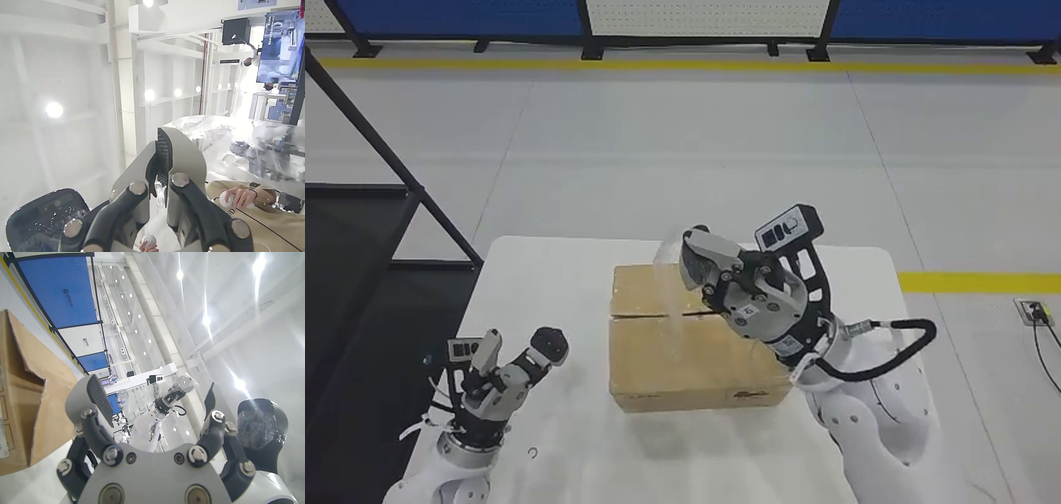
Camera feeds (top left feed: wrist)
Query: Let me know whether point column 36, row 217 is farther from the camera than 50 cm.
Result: No
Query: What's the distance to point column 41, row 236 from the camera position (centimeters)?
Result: 31.0
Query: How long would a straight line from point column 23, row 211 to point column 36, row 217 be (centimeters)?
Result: 2.8
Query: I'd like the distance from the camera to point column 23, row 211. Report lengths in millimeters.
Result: 326
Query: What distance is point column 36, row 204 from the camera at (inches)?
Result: 13.4
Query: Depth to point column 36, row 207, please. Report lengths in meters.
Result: 0.338
